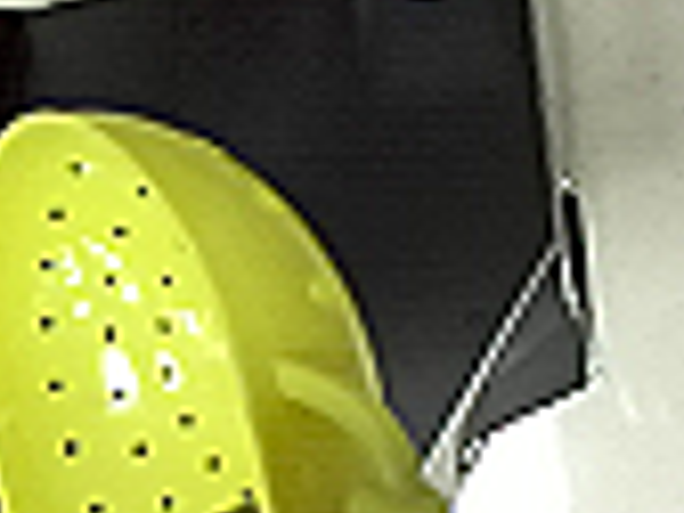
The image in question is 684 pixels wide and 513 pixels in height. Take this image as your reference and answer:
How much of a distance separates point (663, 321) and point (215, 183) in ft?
2.001

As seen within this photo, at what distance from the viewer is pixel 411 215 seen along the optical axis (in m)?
0.437

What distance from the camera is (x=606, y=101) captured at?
2.328 feet

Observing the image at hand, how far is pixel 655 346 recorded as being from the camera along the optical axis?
690mm

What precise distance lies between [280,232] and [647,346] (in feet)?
1.962

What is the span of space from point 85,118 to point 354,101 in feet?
1.007

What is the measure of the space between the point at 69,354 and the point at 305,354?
0.093 meters

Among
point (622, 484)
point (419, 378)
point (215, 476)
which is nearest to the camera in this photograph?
point (215, 476)

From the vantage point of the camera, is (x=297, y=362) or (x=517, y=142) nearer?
(x=297, y=362)

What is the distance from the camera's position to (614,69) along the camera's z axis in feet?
2.331

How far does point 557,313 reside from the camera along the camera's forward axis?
418mm

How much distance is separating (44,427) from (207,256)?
93mm

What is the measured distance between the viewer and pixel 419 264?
1.405ft

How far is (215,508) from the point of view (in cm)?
19.2

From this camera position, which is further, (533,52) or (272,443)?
(533,52)

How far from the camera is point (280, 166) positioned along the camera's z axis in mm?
463

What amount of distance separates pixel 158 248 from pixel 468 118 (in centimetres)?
28.9

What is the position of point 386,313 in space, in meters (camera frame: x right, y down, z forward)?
(0.024, 0.032, 0.426)

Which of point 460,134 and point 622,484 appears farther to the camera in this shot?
point 622,484

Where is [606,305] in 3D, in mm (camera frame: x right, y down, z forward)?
(228, 42, 699)

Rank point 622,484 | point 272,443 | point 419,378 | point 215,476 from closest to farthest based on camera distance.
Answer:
point 272,443 < point 215,476 < point 419,378 < point 622,484

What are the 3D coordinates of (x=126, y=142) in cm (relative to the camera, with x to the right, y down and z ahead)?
(-4.9, -2.6, 16.1)

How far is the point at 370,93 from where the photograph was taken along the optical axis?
46.0 centimetres
